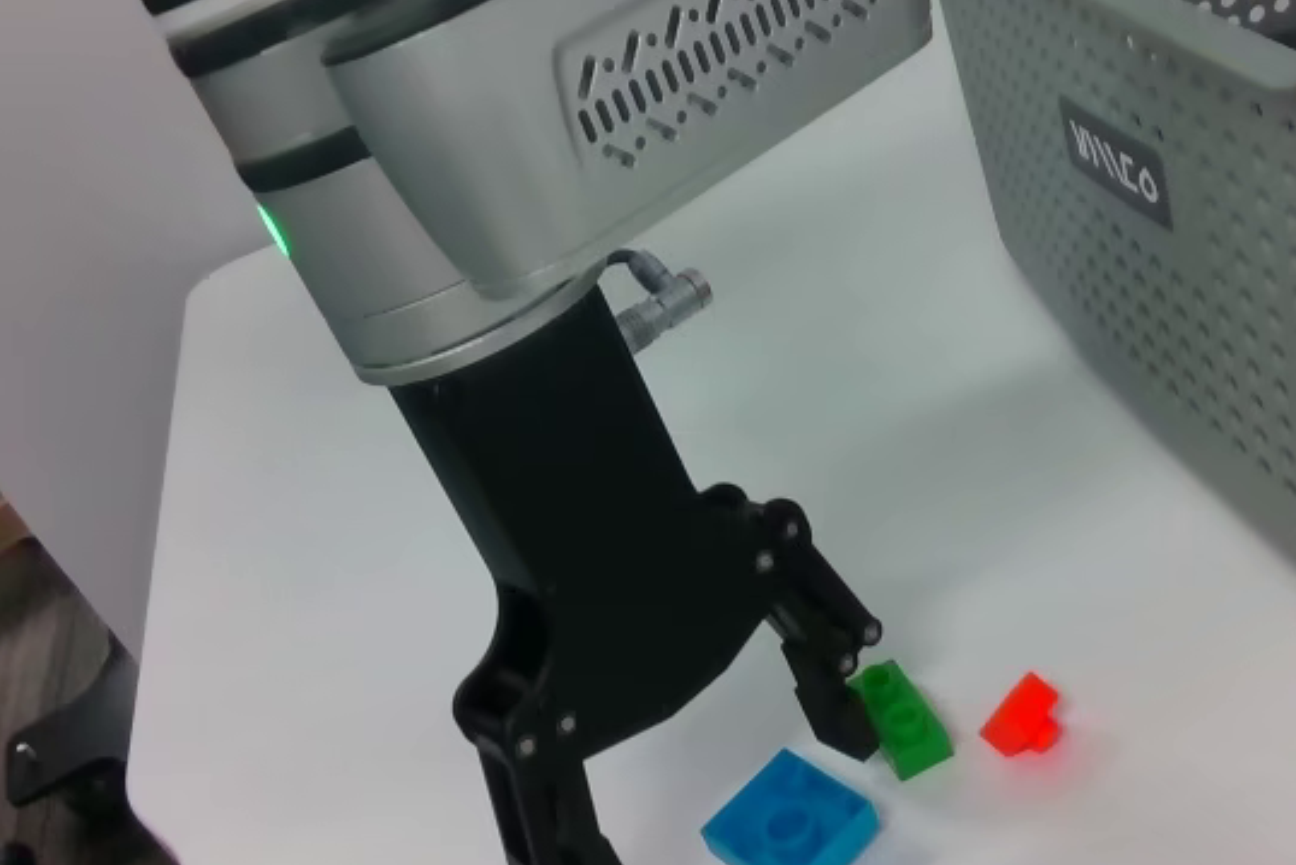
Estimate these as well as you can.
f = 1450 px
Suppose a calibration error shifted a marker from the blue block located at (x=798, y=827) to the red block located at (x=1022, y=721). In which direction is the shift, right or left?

right

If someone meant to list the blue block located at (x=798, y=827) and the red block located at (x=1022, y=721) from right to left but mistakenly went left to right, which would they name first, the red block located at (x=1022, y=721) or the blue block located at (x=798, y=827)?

the blue block

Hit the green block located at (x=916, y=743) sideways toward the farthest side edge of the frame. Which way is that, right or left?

left

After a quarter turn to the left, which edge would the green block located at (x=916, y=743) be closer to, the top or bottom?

top

